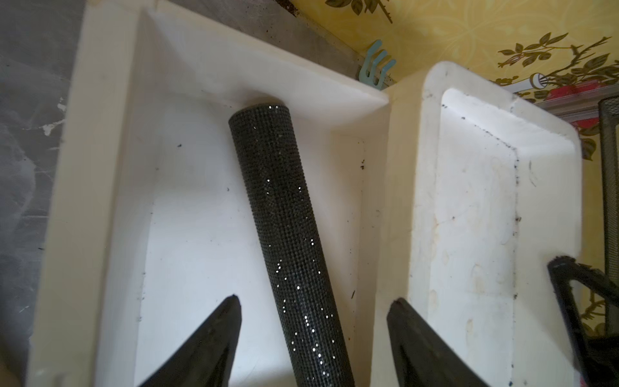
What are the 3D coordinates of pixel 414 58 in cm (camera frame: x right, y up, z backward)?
(21.1, 24.8, -44.3)

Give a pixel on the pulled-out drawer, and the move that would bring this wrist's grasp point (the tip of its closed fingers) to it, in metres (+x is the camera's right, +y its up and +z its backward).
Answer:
(100,168), offset (-0.069, 0.056, 0.025)

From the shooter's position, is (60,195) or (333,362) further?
(333,362)

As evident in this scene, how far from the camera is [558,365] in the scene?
6.51 inches

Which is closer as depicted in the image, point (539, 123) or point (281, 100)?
point (281, 100)

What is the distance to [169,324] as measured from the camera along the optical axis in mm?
125

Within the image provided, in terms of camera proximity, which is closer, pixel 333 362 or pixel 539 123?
pixel 333 362

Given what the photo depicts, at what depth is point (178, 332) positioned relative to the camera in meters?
0.127

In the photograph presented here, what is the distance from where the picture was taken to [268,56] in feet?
0.334

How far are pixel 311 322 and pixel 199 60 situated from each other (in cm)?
14.9

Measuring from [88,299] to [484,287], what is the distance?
230 millimetres

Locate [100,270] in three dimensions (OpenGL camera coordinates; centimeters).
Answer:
(-6.7, -2.5, -6.8)

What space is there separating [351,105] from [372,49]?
374 millimetres

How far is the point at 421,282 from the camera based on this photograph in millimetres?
109

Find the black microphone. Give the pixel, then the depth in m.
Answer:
[284, 214], 0.128 m

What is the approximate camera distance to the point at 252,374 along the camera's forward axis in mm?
149

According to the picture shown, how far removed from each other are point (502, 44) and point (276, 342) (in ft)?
1.795

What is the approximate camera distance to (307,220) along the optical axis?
0.135 m

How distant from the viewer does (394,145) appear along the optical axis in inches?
4.86
